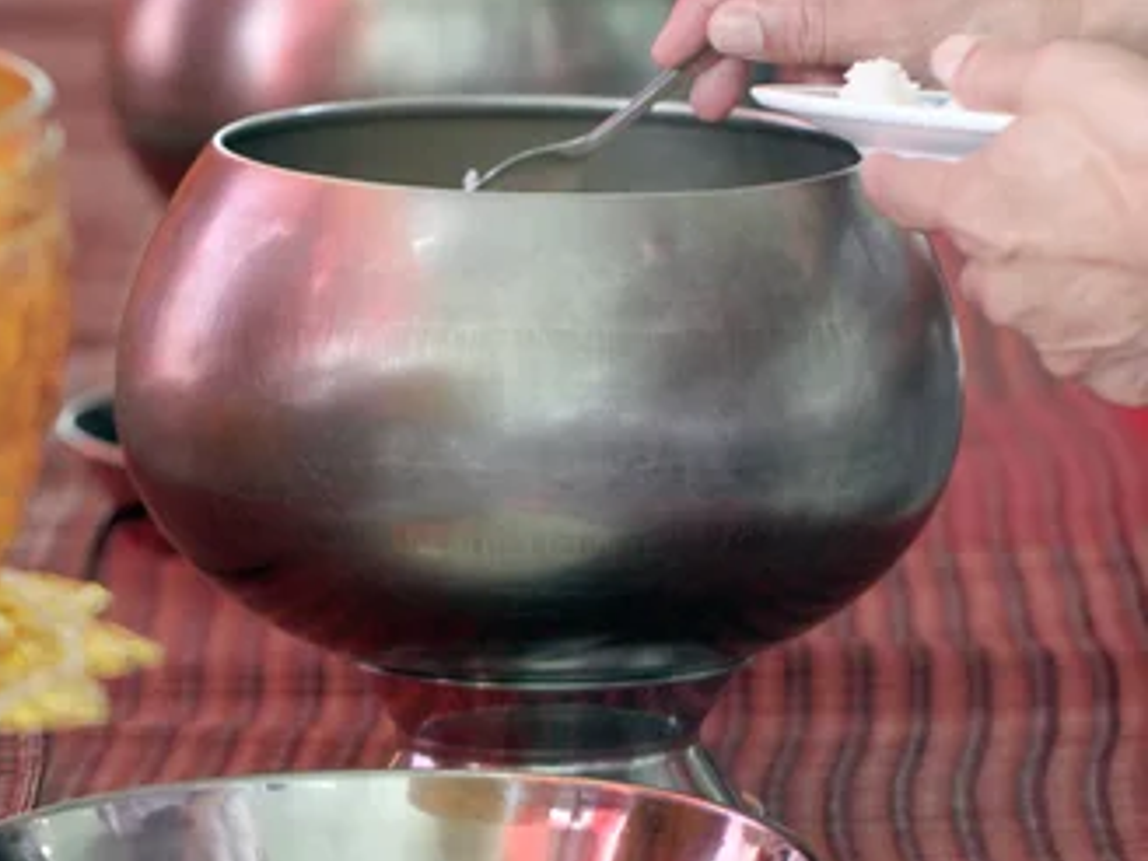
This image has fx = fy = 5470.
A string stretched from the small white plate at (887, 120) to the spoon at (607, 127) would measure 13 centimetres.
